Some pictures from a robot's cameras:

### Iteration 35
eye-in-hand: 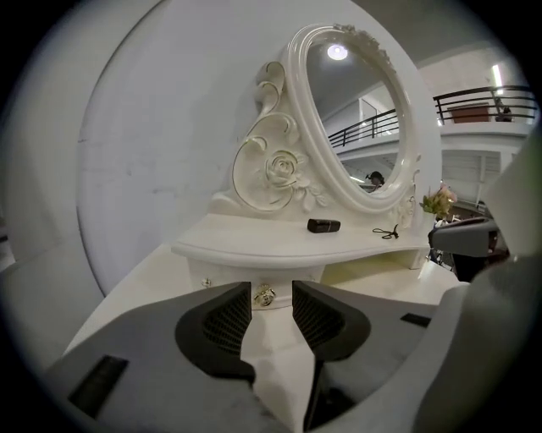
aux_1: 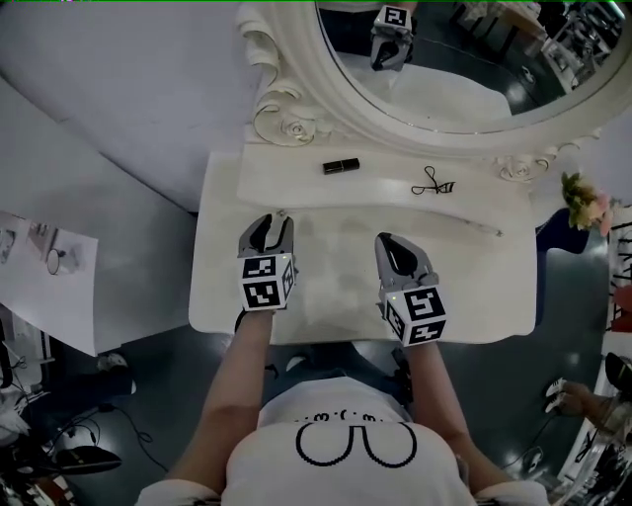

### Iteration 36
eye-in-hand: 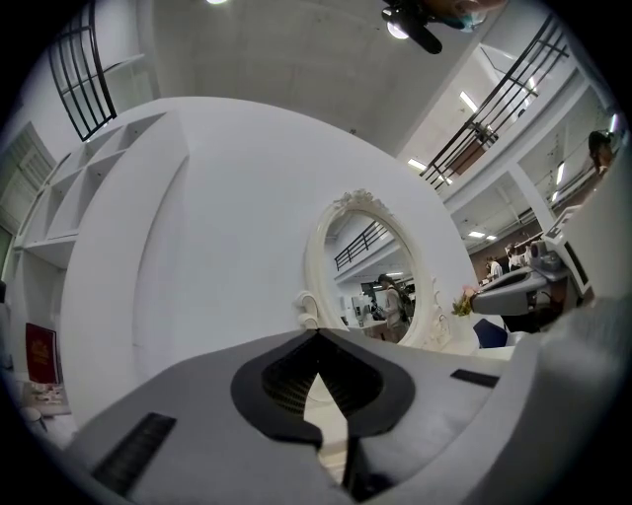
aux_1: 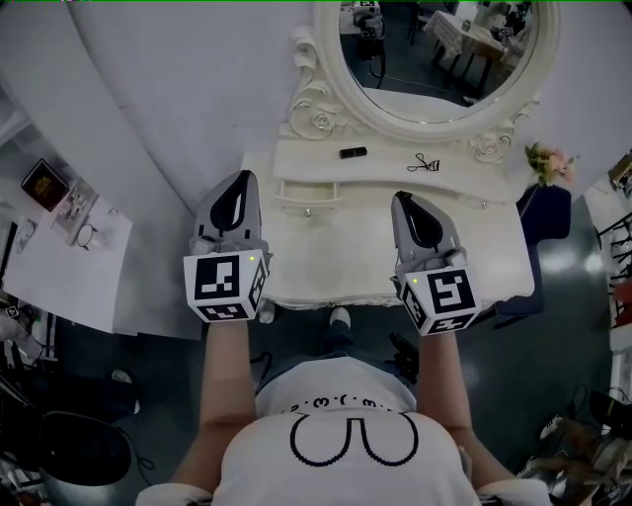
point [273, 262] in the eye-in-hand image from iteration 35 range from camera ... 11.0 centimeters
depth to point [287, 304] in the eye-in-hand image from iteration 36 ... 42.4 centimeters
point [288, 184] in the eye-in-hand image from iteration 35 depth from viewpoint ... 22.0 centimeters
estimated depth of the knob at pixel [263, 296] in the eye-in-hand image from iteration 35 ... 13.3 centimeters
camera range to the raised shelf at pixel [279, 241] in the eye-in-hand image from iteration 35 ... 15.3 centimeters
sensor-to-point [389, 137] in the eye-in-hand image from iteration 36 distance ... 360.4 centimeters
